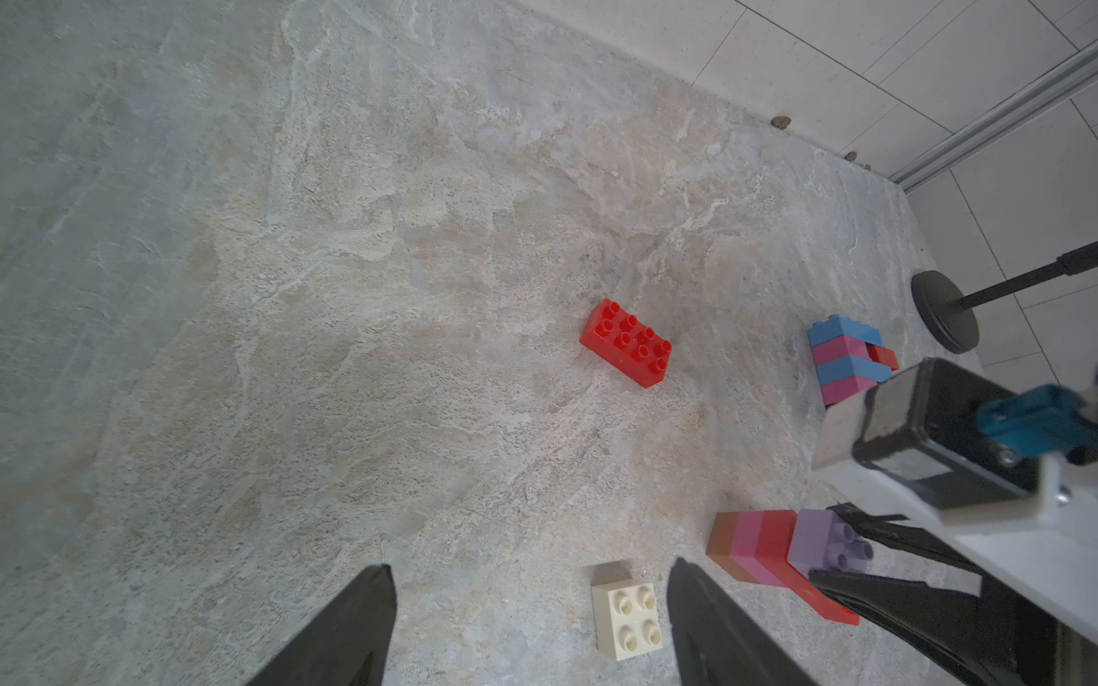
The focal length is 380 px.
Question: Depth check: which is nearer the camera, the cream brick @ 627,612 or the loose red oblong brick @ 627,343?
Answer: Going with the cream brick.

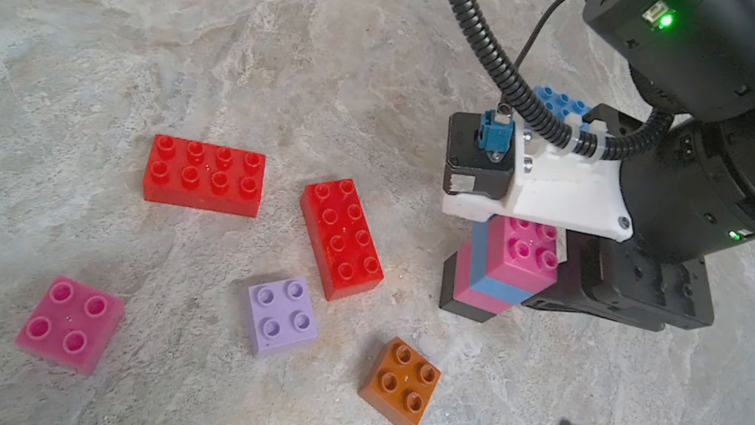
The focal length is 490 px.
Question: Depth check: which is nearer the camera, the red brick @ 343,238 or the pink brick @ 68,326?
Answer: Going with the pink brick.

